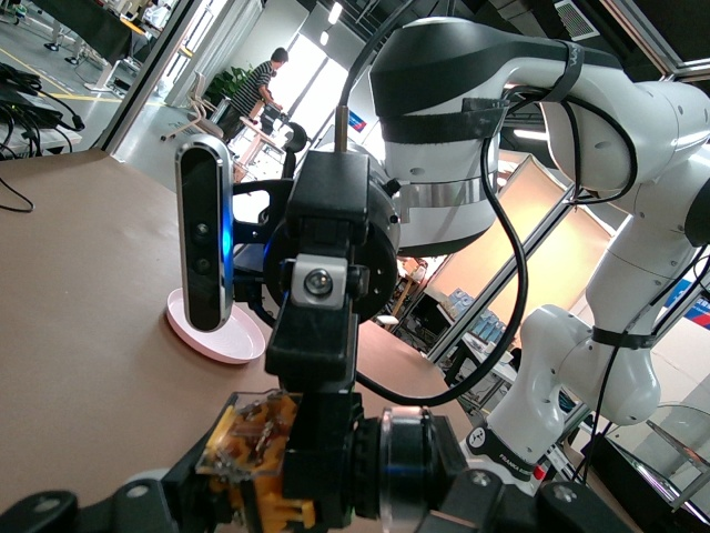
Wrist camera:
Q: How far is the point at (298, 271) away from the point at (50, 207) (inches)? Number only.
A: 34.2
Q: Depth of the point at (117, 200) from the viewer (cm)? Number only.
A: 100.3
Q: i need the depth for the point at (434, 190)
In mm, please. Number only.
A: 333
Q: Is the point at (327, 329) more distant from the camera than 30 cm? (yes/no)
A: no
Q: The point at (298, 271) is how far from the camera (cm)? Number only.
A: 12.8
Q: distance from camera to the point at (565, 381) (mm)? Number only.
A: 736
